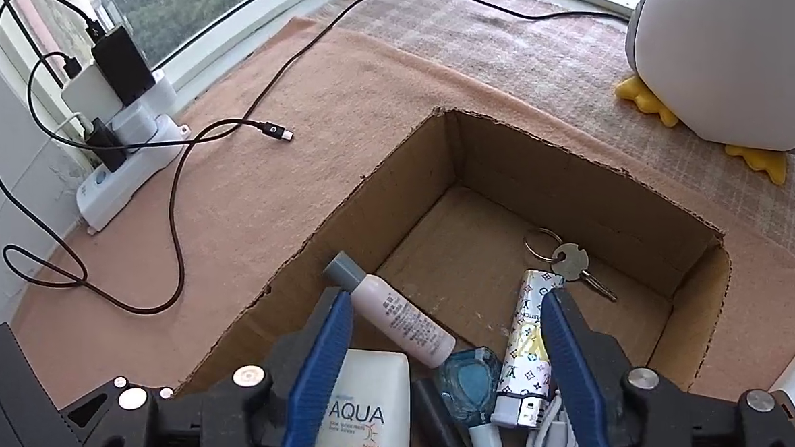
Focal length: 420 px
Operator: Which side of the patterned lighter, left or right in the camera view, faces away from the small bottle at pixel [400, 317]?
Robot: right
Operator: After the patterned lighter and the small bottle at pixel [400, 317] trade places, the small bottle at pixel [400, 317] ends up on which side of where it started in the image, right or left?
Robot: right
